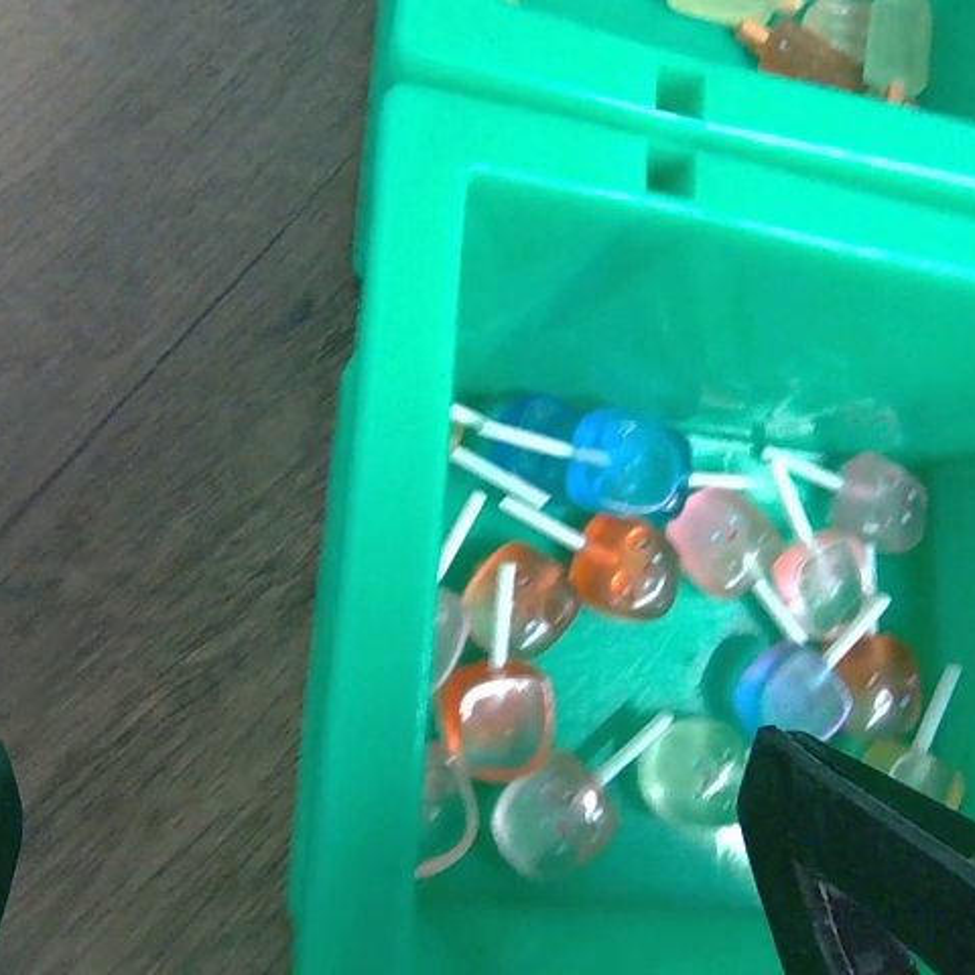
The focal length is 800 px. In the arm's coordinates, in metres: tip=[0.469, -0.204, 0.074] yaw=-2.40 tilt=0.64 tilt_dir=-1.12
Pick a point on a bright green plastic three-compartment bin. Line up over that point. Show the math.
Bright green plastic three-compartment bin: pixel (740, 299)
Going straight down, the gripper lands at: (381, 784)
Error right in the picture ≈ 0.052 m
Error up in the picture ≈ 0.063 m
Picture right, in the arm's axes = (cos(yaw), sin(yaw)) = (cos(-2.40), sin(-2.40)) = (-0.737, -0.675)
Picture up, in the arm's axes = (-sin(yaw), cos(yaw)) = (0.675, -0.737)
Move = error right × picture right + error up × picture up = 0.052 × (-0.737, -0.675) + 0.063 × (0.675, -0.737) = (0.004, -0.082) m
Target = tip + move = (0.469, -0.204) + (0.004, -0.082) = (0.473, -0.286) m
Length of the move = √(0.004² + (-0.082)²) = 0.082 m
Lined up already (within 0.02 m)? 0.082 ≥ 0.02, so no
